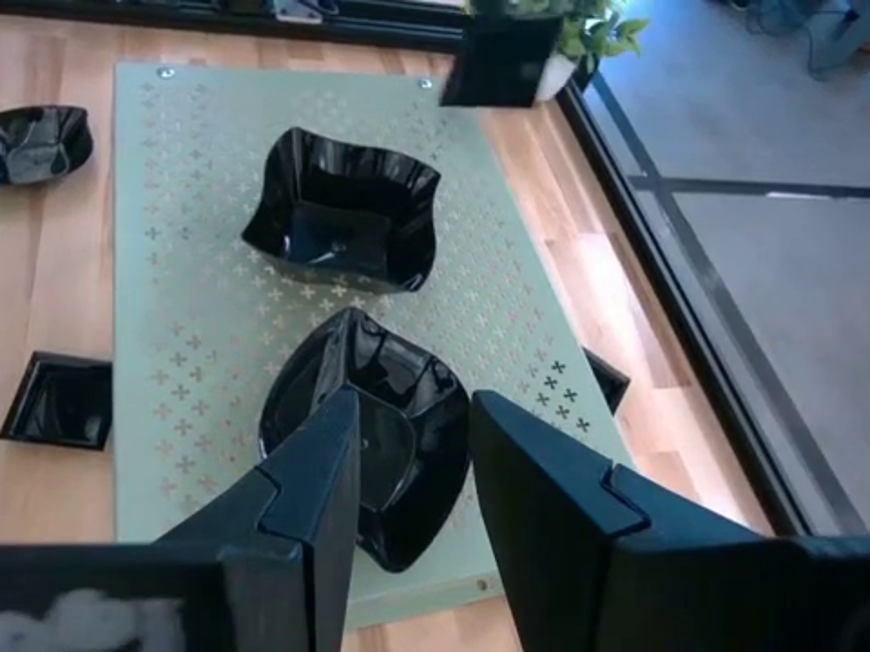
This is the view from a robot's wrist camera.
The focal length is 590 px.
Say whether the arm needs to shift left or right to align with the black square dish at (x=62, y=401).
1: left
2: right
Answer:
1
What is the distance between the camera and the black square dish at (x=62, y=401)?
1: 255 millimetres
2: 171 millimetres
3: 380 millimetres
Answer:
3
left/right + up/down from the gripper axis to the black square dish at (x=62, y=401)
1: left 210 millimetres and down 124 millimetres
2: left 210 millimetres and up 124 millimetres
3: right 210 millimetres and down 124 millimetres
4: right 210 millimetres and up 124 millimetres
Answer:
1
